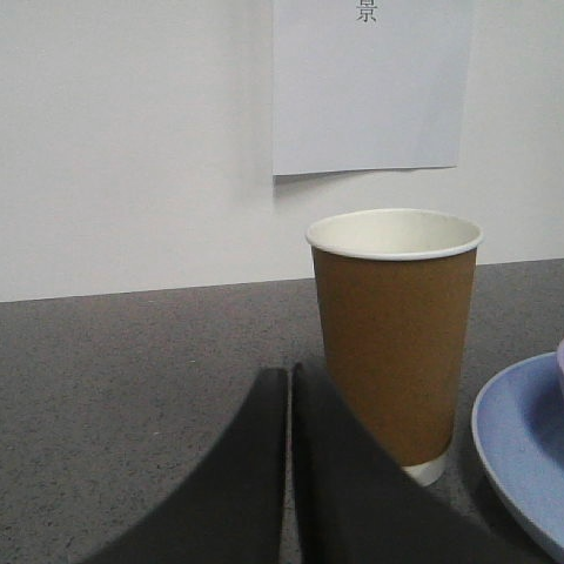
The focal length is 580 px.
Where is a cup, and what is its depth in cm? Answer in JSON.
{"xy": [394, 269], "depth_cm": 25.1}
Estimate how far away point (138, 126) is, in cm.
57.6
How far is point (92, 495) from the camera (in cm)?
30.0
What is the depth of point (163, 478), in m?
0.311
